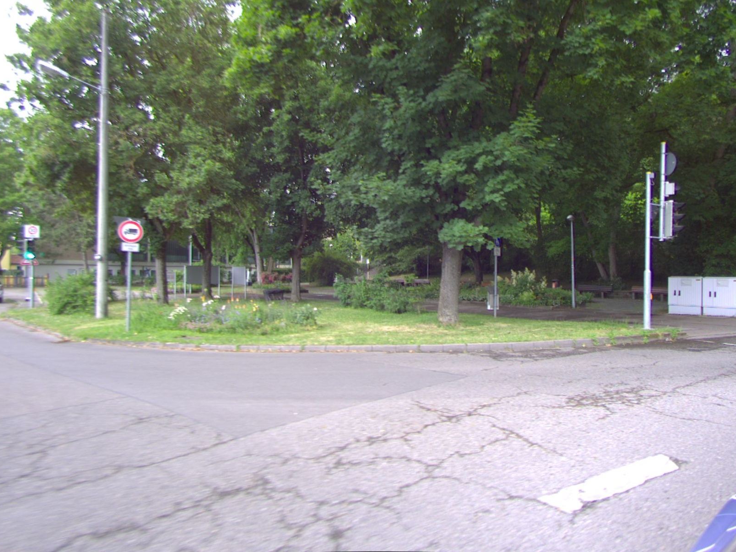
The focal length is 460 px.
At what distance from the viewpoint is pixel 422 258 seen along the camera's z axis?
52.1 m

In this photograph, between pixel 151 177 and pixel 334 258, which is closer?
pixel 151 177

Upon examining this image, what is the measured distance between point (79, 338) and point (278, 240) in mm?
12095

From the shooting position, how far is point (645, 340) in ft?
34.4

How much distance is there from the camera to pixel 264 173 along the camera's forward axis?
23305 millimetres

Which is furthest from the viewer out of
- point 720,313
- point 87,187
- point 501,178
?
point 87,187

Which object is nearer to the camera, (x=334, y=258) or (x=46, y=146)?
(x=46, y=146)

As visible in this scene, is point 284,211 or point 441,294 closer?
point 441,294

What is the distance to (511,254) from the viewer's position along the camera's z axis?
46601 millimetres

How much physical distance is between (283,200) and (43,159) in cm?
973

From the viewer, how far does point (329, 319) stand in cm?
1617

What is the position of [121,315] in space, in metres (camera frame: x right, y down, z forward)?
(-9.76, 1.49, 18.35)

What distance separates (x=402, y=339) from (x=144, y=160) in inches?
645

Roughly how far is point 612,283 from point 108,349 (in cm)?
2828

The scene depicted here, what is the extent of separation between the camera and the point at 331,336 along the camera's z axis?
11422 millimetres

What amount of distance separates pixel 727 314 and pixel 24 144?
28.2 metres

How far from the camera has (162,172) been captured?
1836 centimetres

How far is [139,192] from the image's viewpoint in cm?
1901

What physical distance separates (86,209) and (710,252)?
3050 cm

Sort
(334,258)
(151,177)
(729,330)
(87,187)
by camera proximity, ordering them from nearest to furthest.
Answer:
1. (729,330)
2. (151,177)
3. (87,187)
4. (334,258)

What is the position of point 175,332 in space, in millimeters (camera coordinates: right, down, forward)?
(-5100, 1453, 12269)

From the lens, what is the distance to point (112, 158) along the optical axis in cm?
1940

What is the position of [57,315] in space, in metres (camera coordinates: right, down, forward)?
(-11.72, 1.45, 17.62)
